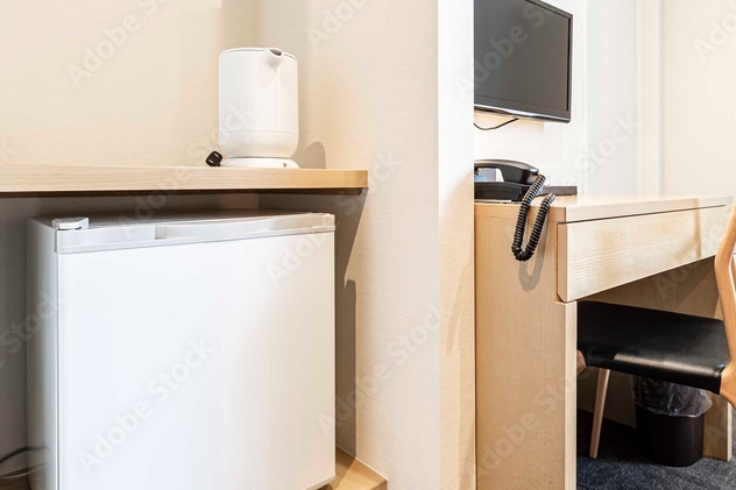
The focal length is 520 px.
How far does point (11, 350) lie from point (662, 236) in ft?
5.34

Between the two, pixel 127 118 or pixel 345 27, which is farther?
pixel 127 118

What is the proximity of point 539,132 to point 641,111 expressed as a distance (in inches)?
47.8

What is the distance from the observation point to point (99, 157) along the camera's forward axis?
4.85 feet

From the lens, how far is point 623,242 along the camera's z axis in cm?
107

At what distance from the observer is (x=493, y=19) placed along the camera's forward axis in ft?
5.83

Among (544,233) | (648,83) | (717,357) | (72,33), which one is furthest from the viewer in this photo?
(648,83)

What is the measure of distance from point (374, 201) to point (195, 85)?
0.76 meters

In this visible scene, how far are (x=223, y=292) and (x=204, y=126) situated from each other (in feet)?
2.54

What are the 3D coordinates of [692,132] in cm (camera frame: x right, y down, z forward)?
(186, -65, 270)

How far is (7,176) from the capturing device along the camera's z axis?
0.84 m

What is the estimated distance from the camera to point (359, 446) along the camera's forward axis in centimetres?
135

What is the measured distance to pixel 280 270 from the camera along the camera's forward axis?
111 centimetres

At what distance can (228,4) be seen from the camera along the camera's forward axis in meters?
1.64

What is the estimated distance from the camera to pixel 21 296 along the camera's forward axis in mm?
1419

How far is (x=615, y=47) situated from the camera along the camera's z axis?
2.64 metres

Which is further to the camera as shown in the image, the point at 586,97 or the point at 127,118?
the point at 586,97

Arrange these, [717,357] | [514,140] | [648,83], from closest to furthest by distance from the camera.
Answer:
[717,357], [514,140], [648,83]

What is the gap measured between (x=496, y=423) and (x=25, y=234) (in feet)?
3.91

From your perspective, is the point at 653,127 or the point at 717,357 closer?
the point at 717,357

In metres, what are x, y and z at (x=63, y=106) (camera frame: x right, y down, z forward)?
(-0.76, -0.36, 1.43)

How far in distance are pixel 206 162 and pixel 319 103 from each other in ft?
1.15

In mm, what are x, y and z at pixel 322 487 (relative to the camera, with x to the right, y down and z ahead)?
(-94, 549, 1246)
